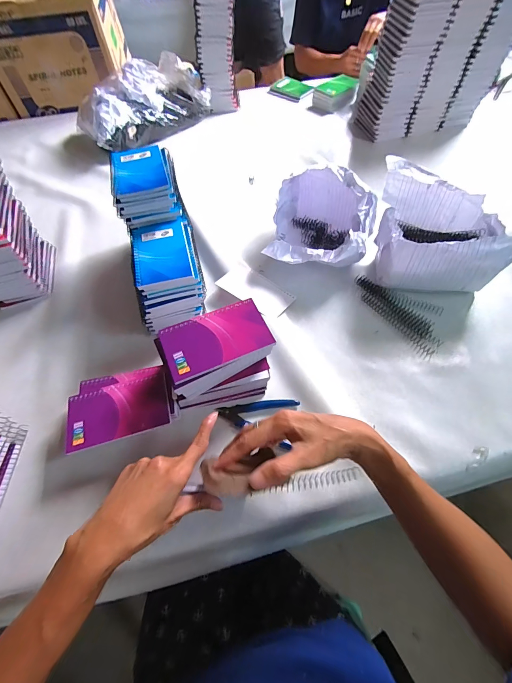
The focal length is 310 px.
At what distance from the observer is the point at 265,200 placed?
730mm

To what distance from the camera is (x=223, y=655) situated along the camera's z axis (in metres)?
0.393

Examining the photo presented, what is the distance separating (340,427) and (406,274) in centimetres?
32.6

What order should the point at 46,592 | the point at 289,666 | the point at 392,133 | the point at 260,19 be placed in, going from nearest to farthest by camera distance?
the point at 46,592 < the point at 289,666 < the point at 392,133 < the point at 260,19

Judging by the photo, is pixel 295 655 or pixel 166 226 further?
pixel 166 226

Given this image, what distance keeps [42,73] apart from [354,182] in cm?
107.8

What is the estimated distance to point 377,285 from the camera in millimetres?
567

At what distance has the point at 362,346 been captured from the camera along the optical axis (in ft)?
1.662

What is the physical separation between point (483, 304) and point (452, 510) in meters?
0.404

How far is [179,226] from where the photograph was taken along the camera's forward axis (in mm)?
514

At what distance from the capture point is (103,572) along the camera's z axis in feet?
0.834

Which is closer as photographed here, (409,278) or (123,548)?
(123,548)

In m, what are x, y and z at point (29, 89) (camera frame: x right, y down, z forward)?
(-0.716, -0.796, 0.976)

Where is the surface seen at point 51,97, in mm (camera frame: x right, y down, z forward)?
(-662, -791, 1000)

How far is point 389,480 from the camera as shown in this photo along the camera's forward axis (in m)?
0.302

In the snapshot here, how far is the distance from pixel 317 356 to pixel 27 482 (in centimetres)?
44.4

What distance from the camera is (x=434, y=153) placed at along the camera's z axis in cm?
87.7

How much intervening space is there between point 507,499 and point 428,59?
1.362m

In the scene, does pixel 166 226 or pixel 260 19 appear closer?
pixel 166 226

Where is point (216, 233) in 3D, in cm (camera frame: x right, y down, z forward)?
(-8.2, -22.6, 64.5)

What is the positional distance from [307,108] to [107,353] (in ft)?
3.244

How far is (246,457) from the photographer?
365mm

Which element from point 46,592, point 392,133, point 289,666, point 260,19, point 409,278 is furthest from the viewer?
point 260,19
